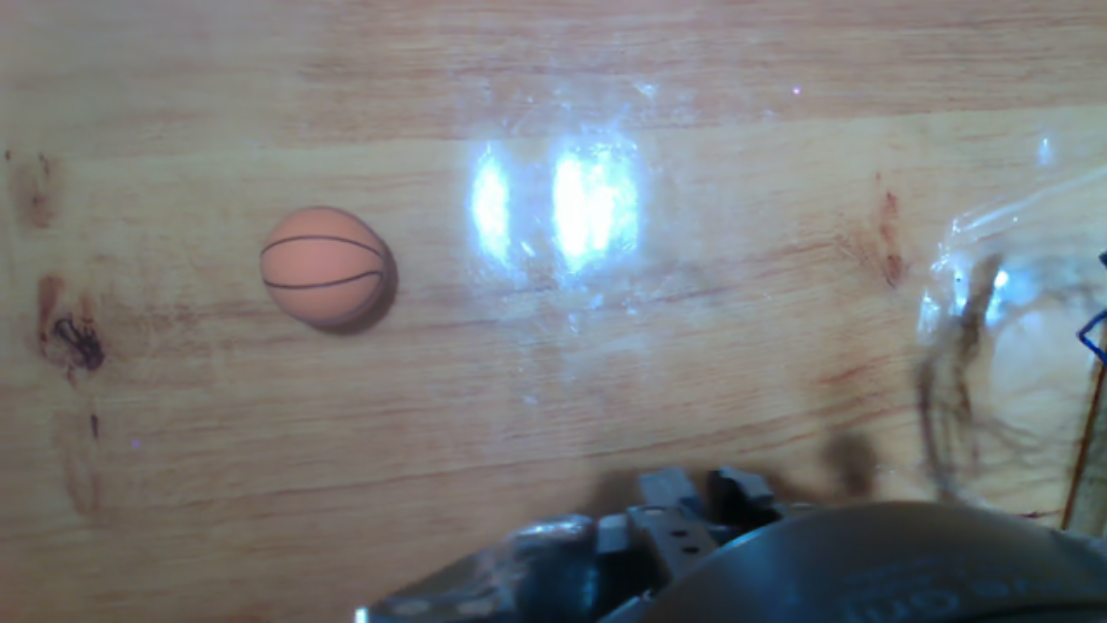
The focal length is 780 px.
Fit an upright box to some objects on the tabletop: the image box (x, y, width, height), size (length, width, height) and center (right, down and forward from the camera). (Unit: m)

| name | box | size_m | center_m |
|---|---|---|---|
| orange toy basketball | [261, 208, 128, 119] | [0.054, 0.054, 0.059] | [-0.110, -0.021, 0.404] |

